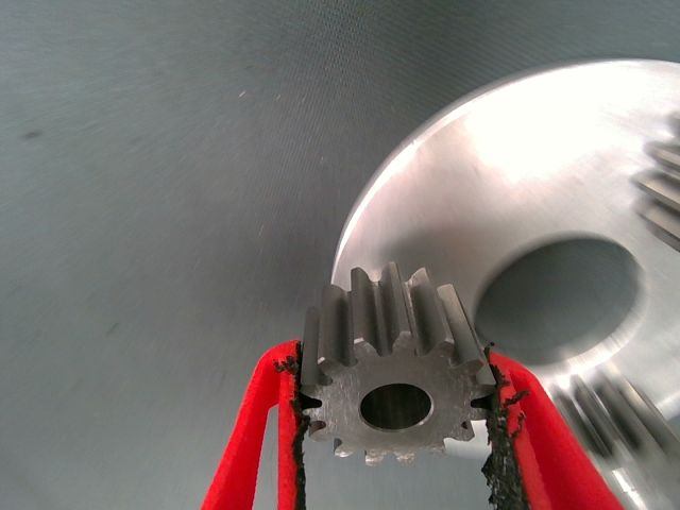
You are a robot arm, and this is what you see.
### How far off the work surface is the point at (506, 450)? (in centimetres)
Approximately 6.6cm.

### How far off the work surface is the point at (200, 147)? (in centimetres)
Approximately 0.0cm.

